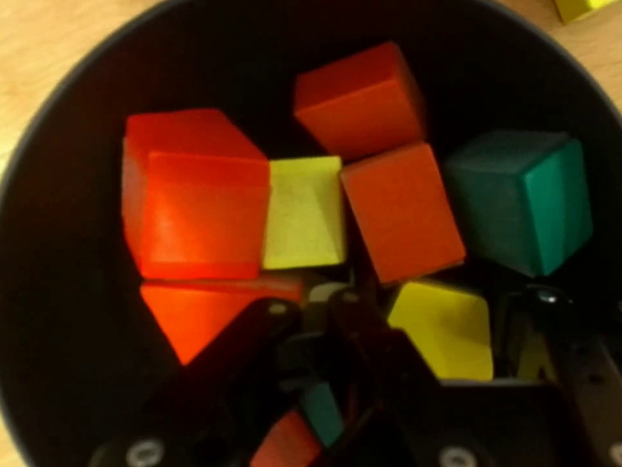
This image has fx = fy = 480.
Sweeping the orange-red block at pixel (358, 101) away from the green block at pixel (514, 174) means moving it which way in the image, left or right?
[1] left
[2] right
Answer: 1
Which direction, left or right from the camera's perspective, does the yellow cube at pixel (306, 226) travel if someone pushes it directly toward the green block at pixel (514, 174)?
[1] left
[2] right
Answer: 2
